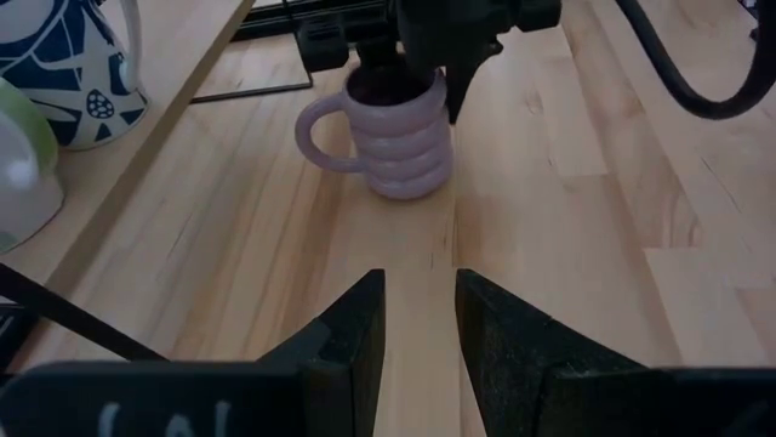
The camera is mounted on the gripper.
So, the white mug at (66, 62) or the pale purple ribbed mug at (400, 132), which would you say is farther from the gripper's fingertips? Answer: white mug
to avoid bumping into the handle at (327, 105), should the gripper go left or right? Answer: right
